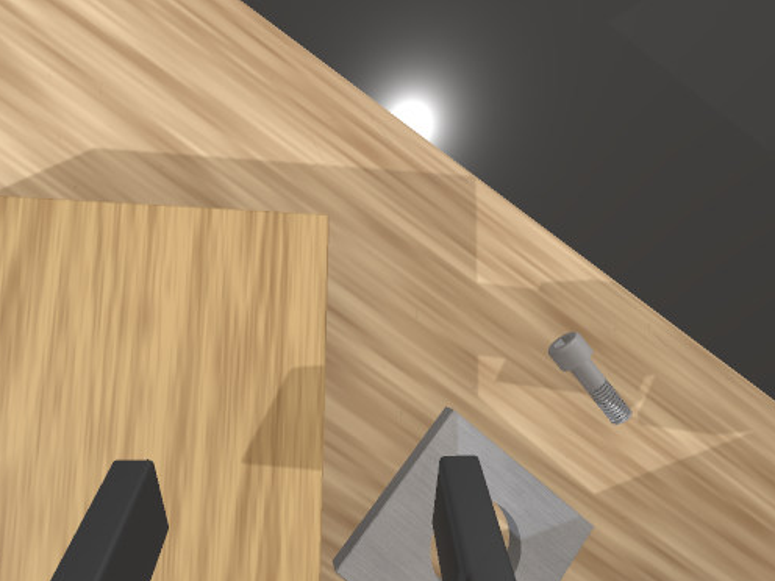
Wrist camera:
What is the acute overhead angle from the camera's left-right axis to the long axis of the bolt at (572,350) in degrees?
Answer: roughly 50°
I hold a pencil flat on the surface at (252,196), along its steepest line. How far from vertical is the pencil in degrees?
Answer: roughly 90°
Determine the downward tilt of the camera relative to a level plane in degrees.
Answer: roughly 76°
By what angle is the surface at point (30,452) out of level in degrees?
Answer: roughly 0°
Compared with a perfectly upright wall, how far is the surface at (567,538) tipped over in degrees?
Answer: roughly 90°
